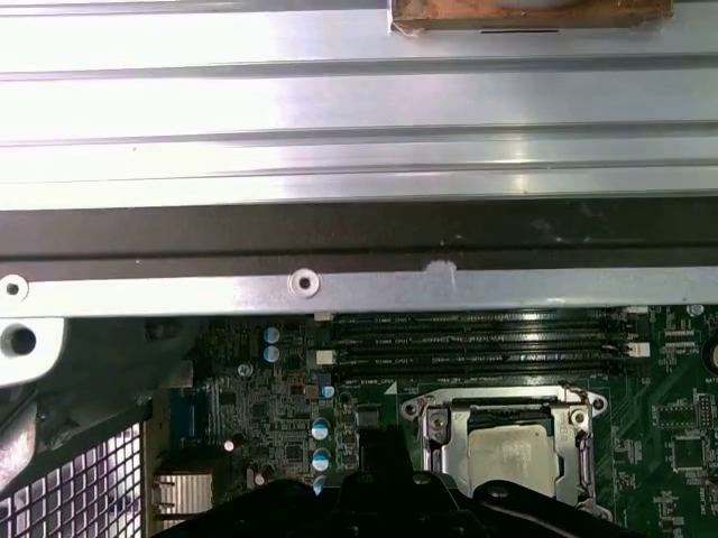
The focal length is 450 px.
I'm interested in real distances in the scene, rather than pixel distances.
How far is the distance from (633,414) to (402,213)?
21.3 cm

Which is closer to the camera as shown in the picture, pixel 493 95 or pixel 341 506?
pixel 341 506

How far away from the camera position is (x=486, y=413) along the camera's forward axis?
0.718ft

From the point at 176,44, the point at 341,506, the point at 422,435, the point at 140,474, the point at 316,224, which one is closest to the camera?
the point at 316,224

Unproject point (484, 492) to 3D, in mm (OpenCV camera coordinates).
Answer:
(31, 53, 107)

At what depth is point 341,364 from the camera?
21.8cm

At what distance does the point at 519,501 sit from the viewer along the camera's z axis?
0.339 feet

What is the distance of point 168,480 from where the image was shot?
0.190m

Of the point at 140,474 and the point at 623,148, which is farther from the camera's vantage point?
the point at 623,148

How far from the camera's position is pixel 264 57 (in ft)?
0.824

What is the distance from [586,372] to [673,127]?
15.5 centimetres

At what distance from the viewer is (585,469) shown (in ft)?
0.703

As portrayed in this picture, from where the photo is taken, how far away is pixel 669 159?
256 millimetres

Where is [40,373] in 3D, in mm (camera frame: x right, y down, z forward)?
(-56, 18, 78)

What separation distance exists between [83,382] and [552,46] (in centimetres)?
27.9

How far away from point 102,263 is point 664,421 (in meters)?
0.258

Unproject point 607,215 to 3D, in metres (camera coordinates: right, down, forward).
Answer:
(0.042, -0.010, 0.074)

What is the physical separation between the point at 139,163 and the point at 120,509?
180 millimetres

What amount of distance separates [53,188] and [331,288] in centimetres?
25.1

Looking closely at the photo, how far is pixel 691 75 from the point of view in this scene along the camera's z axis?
25.4 cm

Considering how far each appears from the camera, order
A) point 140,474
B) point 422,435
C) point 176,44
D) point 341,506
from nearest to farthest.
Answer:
1. point 341,506
2. point 140,474
3. point 422,435
4. point 176,44

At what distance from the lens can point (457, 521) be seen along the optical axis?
3.61 inches

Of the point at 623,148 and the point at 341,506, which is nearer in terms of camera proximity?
the point at 341,506
